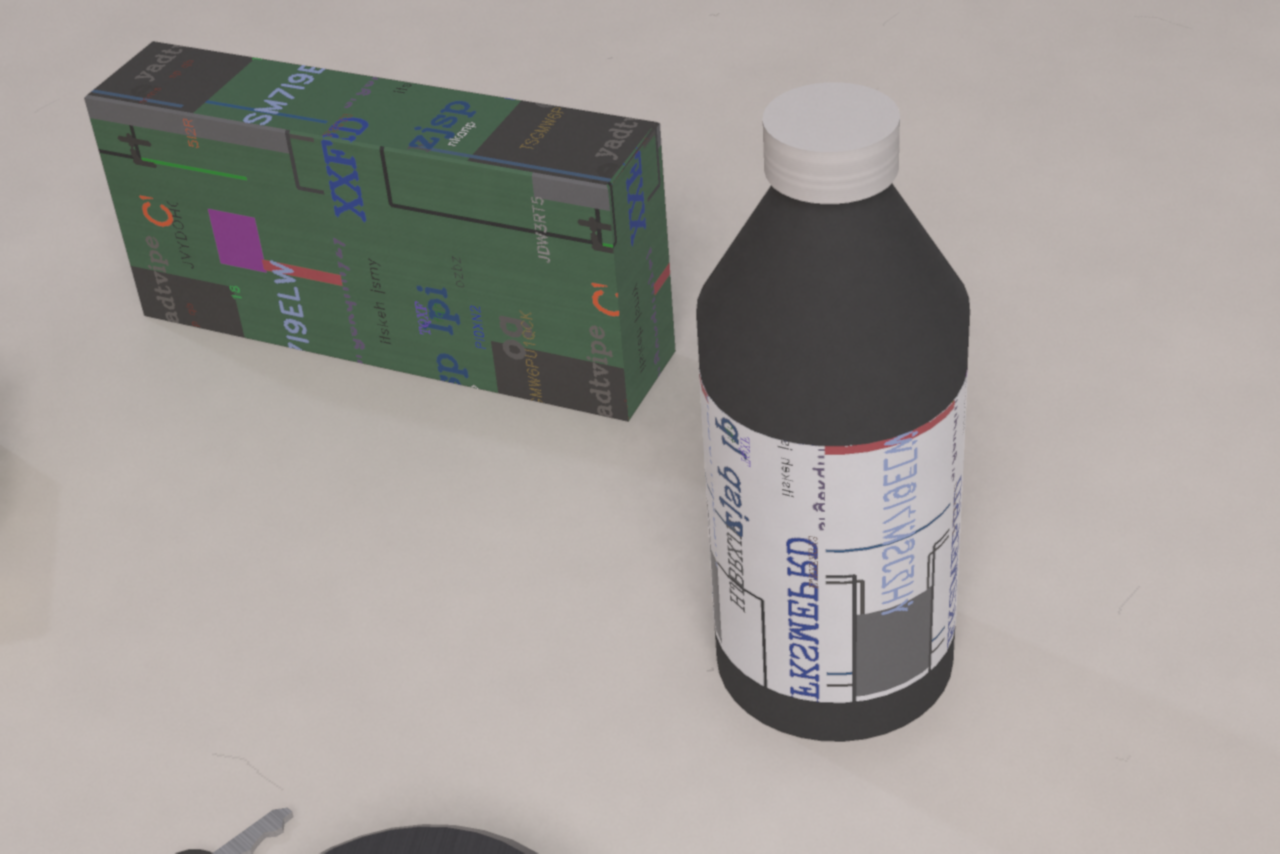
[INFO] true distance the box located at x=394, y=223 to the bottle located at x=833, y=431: 8 inches
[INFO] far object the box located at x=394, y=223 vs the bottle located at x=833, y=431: The box
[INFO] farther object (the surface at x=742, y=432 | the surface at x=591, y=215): The surface at x=591, y=215
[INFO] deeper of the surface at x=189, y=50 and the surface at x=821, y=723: The surface at x=189, y=50
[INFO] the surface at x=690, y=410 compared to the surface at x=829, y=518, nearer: The surface at x=829, y=518
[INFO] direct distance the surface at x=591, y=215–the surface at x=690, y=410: 3 inches
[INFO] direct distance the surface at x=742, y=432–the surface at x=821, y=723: 4 inches
